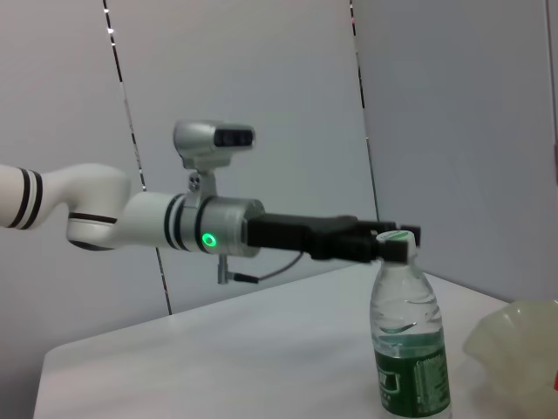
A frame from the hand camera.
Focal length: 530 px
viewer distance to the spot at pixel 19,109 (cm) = 77.5
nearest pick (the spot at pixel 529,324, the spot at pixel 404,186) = spot at pixel 529,324
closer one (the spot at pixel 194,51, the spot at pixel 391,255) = spot at pixel 391,255
